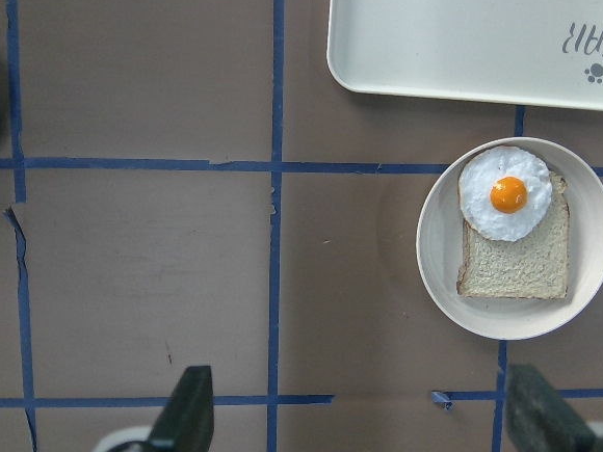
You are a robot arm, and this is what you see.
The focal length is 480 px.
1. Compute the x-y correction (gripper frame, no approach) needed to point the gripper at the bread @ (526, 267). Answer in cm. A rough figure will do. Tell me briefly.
The gripper should go 19cm right and 4cm down.
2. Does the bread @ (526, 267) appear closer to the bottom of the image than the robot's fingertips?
No.
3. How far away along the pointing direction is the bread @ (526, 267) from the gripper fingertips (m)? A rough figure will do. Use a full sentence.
The remaining forward travel before the fingers are even with the bread @ (526, 267) is 0.31m.
